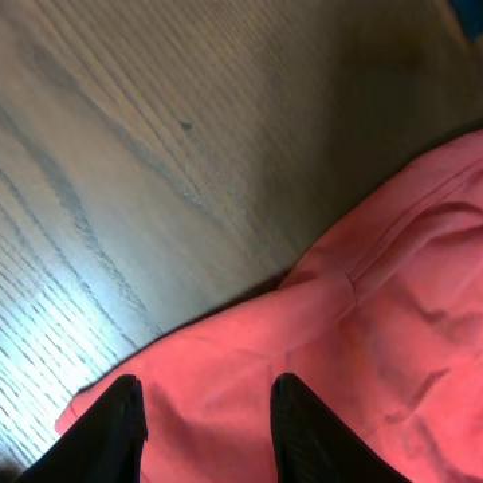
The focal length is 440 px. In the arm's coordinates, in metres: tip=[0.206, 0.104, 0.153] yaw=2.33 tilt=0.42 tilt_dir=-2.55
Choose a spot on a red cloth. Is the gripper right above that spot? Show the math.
Red cloth: at (444, 317)
Spot straight below the gripper: (186, 285)
Gap right in the picture ≈ 0.160 m
Gap up in the picture ≈ -0.019 m
Picture right, in the arm's axes = (cos(yaw), sin(yaw)) = (cos(2.33), sin(2.33)) = (-0.688, 0.725)
Picture up, in the arm's axes = (-sin(yaw), cos(yaw)) = (-0.725, -0.688)
Move = gap right × picture right + gap up × picture up = 0.160 × (-0.688, 0.725) + (-0.019) × (-0.725, -0.688) = (-0.096, 0.129) m
Goal = tip + move = (0.206, 0.104) + (-0.096, 0.129) = (0.110, 0.233) m
Length of the move = √((-0.096)² + 0.129²) = 0.161 m
Lined up (within 0.02 m)? 0.161 ≥ 0.02, so no
